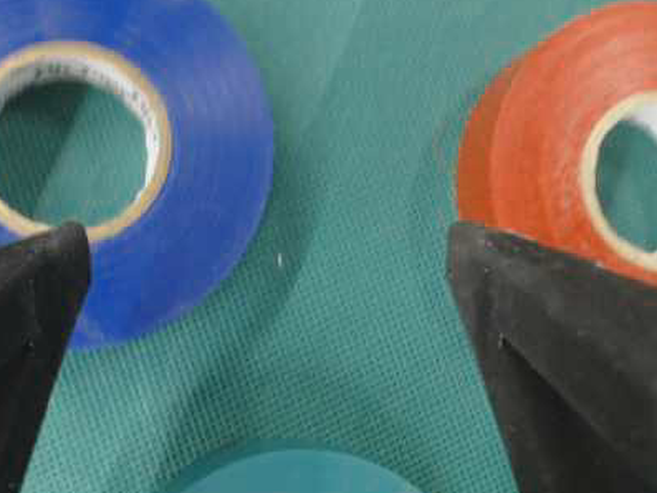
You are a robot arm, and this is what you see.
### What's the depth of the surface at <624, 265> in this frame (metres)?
~0.213 meters

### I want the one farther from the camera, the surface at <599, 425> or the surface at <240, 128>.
the surface at <240, 128>

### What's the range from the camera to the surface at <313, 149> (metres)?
~0.219 meters

